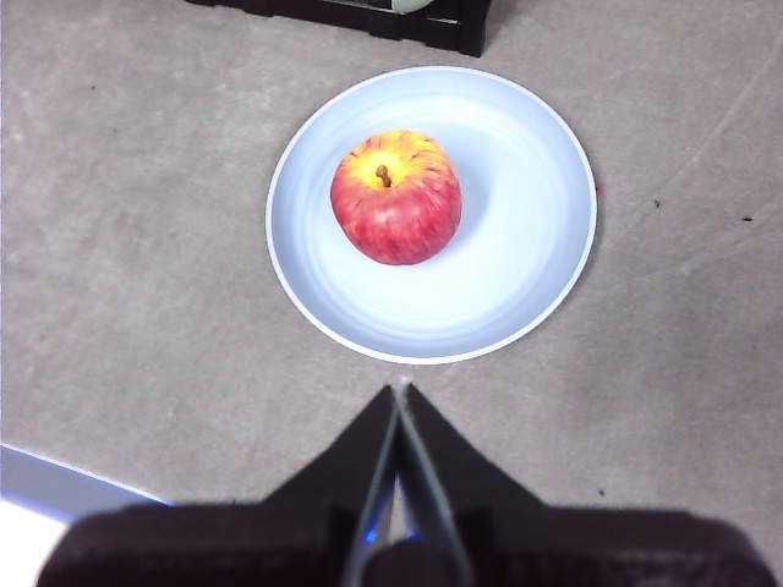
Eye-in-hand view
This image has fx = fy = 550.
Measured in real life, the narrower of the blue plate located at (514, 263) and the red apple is the red apple.
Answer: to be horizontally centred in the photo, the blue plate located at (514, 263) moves left.
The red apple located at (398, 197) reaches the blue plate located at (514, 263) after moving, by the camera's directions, 0.072 m right, 0.032 m down and 0.053 m forward.
